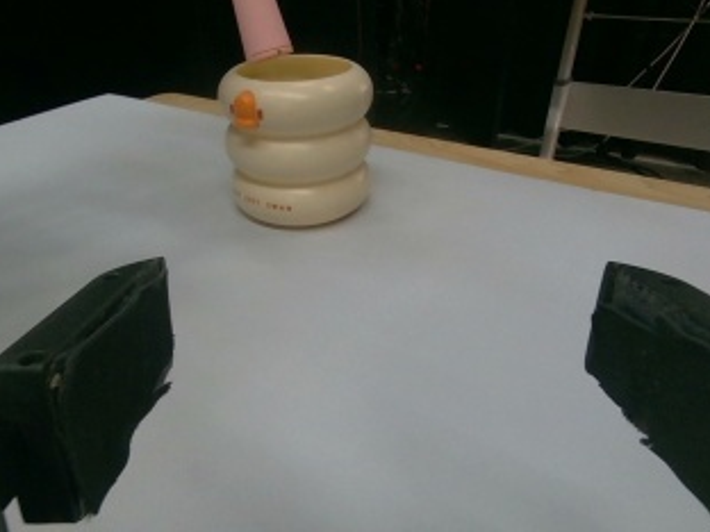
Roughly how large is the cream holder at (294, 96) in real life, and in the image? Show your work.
Actual span ≈ 9.5 cm
Edge pixels: (226, 140), (369, 140)
Span in pixels = 369 - 226 = 143 px
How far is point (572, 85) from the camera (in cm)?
153.5
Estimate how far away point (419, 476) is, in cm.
18.7
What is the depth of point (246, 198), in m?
0.343
